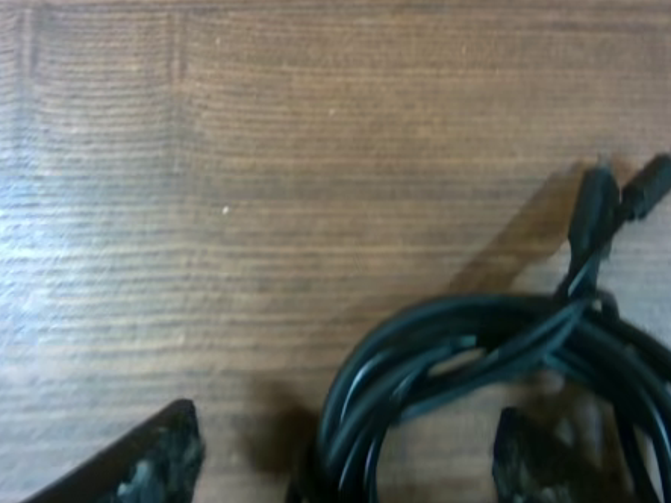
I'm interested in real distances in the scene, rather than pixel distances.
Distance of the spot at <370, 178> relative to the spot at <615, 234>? About 2.7 inches, straight-line.
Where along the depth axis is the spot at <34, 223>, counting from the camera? 4.7 inches.
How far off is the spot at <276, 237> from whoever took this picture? Estimated at 4.9 inches.
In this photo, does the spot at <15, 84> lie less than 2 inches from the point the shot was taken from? no
